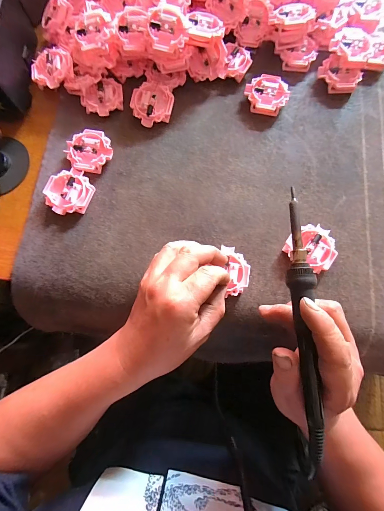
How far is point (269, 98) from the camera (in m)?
0.325
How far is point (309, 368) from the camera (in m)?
0.188
